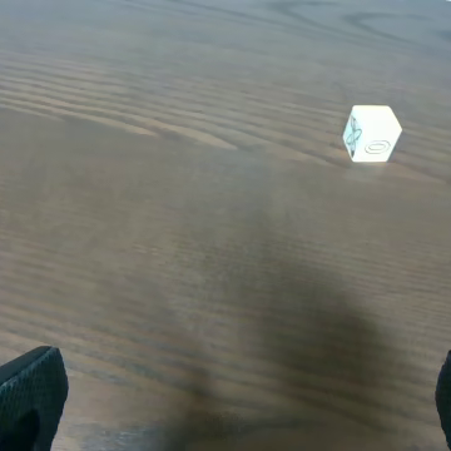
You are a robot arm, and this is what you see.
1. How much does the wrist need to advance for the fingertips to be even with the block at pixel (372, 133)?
roughly 22.2 centimetres
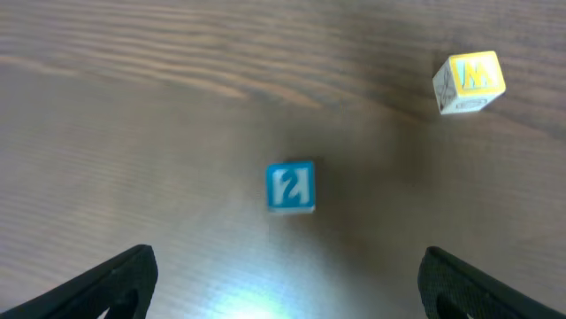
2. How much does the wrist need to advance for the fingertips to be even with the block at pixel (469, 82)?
roughly 11.8 centimetres
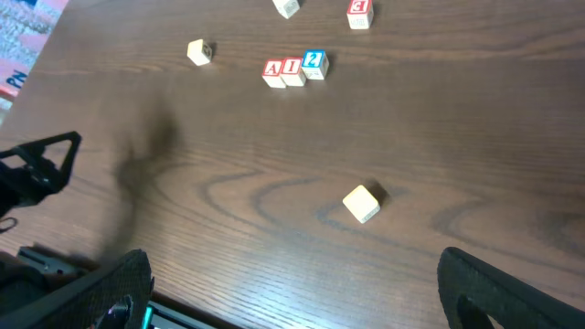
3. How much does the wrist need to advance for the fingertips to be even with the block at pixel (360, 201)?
roughly 21.7 centimetres
